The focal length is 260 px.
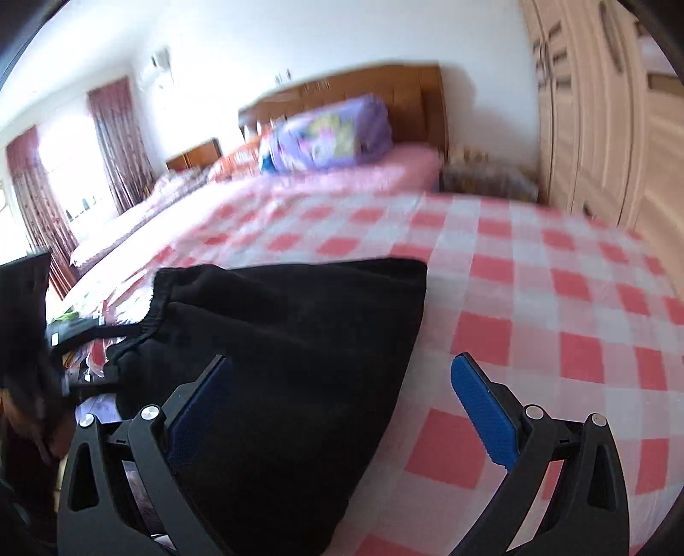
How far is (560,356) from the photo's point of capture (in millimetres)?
178

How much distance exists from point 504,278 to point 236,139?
2.749 metres

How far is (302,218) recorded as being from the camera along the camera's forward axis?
0.518 meters

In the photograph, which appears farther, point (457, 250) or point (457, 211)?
point (457, 211)

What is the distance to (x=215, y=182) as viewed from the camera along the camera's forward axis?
1701 millimetres

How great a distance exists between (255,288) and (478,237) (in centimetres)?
31.1

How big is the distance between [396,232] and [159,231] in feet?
4.113

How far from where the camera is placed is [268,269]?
1.016ft

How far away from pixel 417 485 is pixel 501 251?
303 mm

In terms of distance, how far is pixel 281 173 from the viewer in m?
1.350

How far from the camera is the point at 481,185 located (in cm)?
118.6

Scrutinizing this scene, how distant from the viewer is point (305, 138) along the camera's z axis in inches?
46.58

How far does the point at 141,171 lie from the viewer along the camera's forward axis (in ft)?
9.416

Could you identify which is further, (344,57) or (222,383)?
(344,57)

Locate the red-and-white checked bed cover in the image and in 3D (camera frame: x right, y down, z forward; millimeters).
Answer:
(534,300), at (214, 18, 237)

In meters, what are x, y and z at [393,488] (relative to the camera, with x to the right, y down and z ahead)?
(0.035, 0.141, 0.139)

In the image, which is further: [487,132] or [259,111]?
[259,111]

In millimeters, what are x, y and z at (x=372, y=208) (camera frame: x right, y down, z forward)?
(58, -145, 487)
